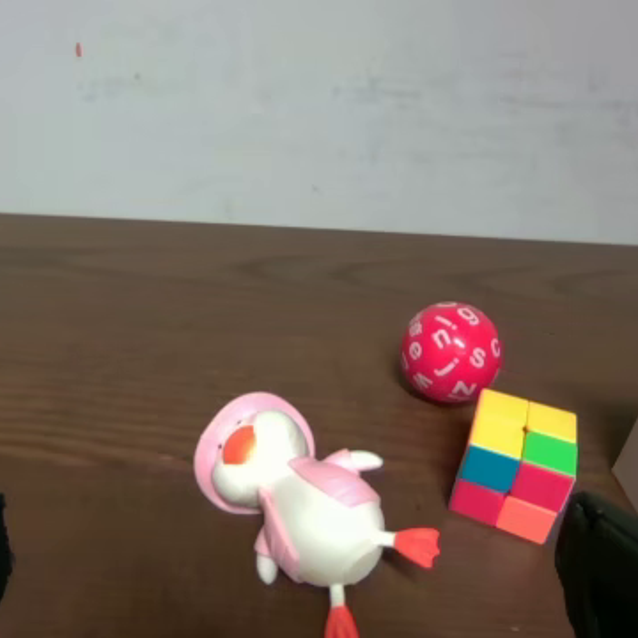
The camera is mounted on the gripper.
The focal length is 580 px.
Query: Suppose two grippers wait at opposite side edges of the image. Which one, right or left, has the longer reach to the red toy?
(a) left
(b) right
Result: (a)
Query: Which vertical edge of the frame is not the closest one to the red toy, right or left?
(a) right
(b) left
Result: (b)
Query: To measure how far the colour cube @ 513,486 is from the gripper, holding the tape's zero end at the gripper, which way would the tape run as seen from the camera, right or left?
(a) right
(b) left
Result: (a)
